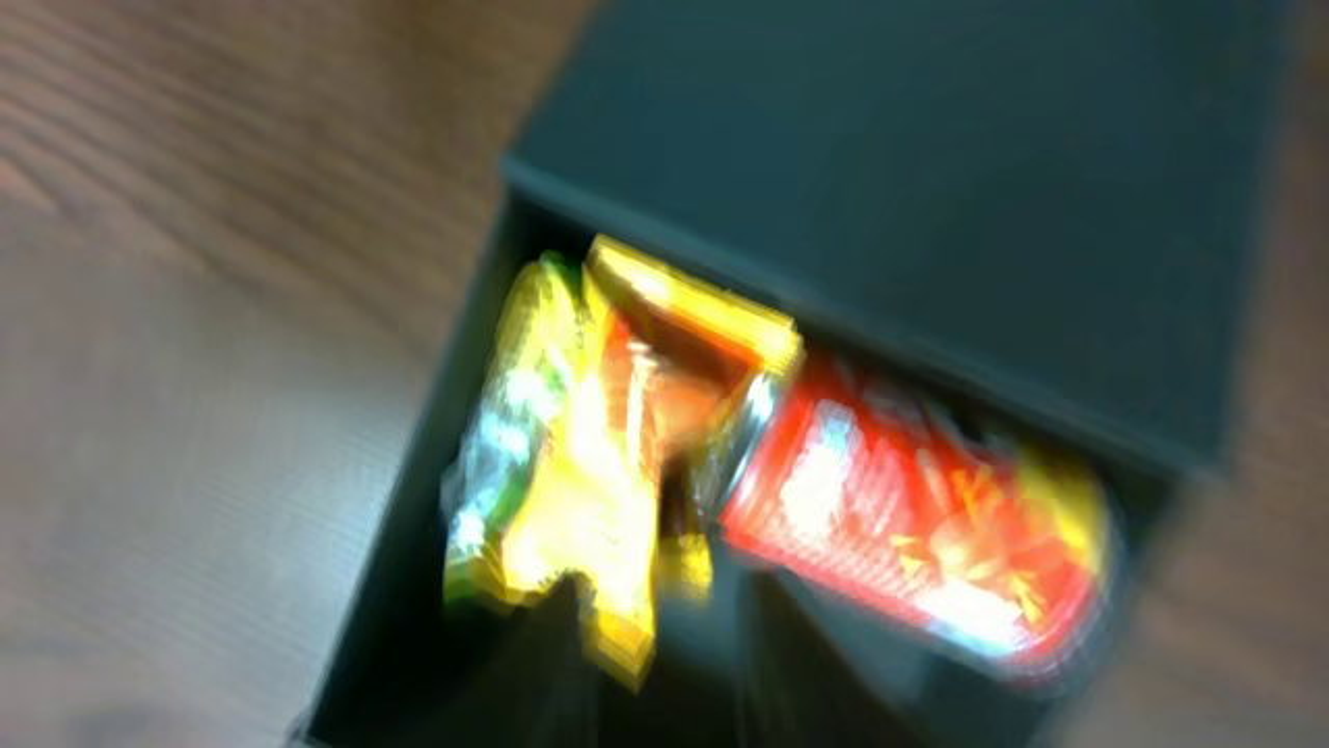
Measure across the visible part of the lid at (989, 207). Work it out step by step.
True span: about 20.8 cm
Opposite edges: (513, 152), (1253, 238)
Apparent span = sqrt((1253 - 513)^2 + (238 - 152)^2) = 745 px
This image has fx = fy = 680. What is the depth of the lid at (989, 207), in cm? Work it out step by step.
Depth = focal length * true span / apparent span = 680 * 20.8 / 745 = 19.0 cm
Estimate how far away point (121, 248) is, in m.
0.274
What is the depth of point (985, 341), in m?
0.171
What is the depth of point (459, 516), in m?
0.214
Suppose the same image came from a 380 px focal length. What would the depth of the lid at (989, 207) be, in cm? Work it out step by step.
Depth = focal length * true span / apparent span = 380 * 20.8 / 745 = 10.6 cm
